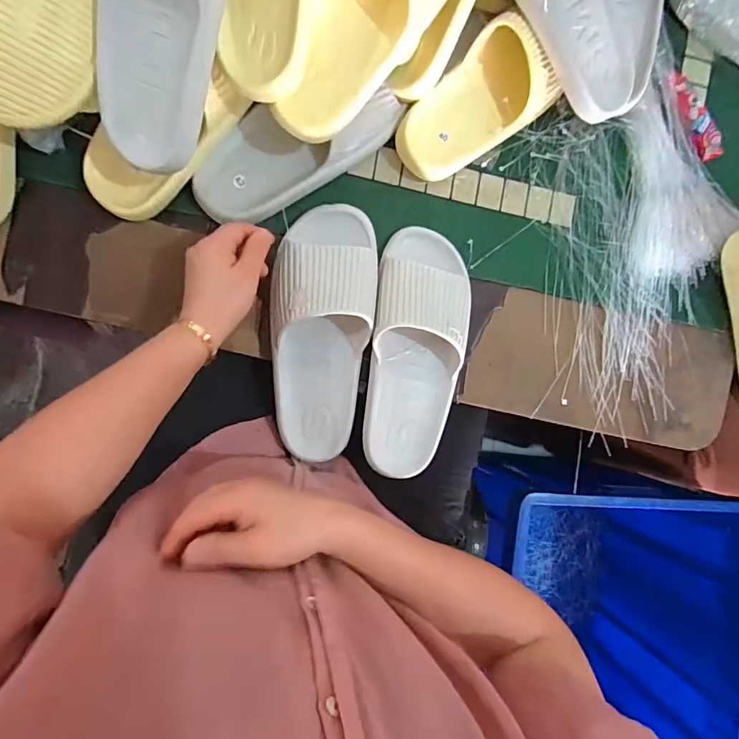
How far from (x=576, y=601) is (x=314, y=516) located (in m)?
1.071

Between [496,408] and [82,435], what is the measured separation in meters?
0.427

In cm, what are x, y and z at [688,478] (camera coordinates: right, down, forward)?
(44.9, 15.5, 60.3)

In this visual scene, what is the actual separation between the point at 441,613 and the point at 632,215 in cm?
50.7

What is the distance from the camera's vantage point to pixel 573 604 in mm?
1116

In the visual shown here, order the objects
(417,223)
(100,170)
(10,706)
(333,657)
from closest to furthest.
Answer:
1. (10,706)
2. (333,657)
3. (100,170)
4. (417,223)

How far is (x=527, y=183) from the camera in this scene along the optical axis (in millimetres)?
544

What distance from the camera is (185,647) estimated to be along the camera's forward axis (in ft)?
0.813

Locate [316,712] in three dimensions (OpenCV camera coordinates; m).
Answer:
(-0.028, 0.182, 0.227)

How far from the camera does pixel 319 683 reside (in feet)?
0.801

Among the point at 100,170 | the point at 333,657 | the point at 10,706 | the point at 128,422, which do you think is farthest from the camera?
the point at 100,170

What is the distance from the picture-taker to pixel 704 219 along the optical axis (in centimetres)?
56.0

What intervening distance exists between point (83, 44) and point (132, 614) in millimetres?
429

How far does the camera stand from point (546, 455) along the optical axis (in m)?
1.024

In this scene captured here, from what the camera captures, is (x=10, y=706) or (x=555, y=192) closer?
(x=10, y=706)

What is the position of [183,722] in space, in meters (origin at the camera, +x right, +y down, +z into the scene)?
(-0.090, 0.172, 0.210)

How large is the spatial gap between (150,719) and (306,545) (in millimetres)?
151

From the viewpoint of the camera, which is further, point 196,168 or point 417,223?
point 417,223

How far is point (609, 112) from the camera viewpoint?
0.499 meters

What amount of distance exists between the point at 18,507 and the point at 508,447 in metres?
0.977

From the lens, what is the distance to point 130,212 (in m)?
0.469

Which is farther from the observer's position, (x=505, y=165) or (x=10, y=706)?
(x=505, y=165)

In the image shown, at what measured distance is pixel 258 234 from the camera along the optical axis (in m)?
0.450
